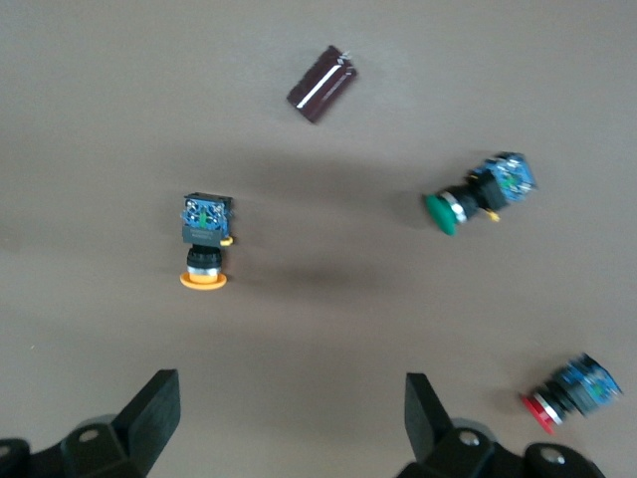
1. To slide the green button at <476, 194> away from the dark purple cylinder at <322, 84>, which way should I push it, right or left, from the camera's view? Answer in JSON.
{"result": "right"}
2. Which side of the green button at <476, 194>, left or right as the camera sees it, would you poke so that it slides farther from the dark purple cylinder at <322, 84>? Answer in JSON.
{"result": "left"}
